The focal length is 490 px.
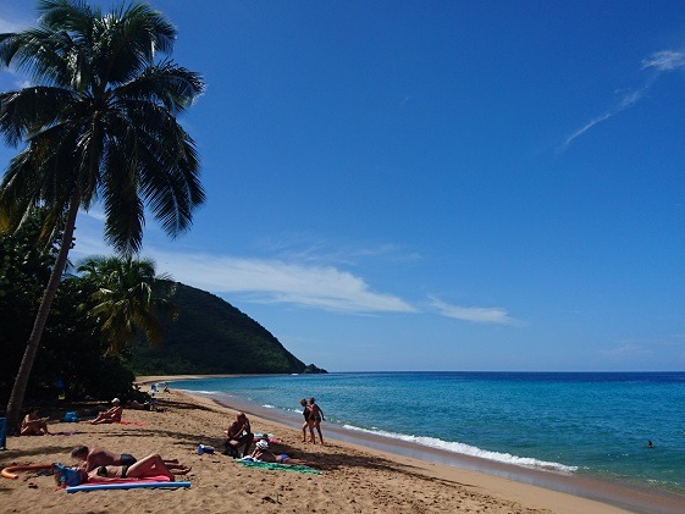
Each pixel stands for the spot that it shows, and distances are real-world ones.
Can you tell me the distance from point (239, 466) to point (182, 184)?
7.82 meters

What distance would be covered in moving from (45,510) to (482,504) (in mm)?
7003

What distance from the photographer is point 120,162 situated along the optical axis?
43.5 ft

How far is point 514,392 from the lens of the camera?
63355 millimetres

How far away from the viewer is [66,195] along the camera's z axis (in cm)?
1325

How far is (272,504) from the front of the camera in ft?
23.6

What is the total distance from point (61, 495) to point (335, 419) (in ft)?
74.8

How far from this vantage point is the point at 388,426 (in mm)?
25610

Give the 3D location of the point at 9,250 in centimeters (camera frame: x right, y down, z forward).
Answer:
(-1187, -21, 1851)

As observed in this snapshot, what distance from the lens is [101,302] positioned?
2598cm

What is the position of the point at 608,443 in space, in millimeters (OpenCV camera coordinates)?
(10828, 7599, 19447)

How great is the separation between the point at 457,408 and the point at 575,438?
16430 mm

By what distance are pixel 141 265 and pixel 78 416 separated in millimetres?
10760

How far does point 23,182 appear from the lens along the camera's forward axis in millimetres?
13241

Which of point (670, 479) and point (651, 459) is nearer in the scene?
point (670, 479)

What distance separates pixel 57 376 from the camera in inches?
781

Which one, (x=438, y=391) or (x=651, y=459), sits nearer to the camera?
(x=651, y=459)

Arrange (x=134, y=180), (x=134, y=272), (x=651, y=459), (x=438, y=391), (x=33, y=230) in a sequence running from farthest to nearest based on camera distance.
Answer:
(x=438, y=391)
(x=134, y=272)
(x=33, y=230)
(x=651, y=459)
(x=134, y=180)

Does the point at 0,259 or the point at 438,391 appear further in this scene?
the point at 438,391

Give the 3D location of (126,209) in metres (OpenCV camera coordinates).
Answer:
(-5.77, -1.27, 13.70)

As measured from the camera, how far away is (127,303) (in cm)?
2538

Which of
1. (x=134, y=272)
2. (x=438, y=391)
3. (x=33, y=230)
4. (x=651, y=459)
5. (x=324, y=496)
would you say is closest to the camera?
(x=324, y=496)

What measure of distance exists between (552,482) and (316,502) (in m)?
8.17
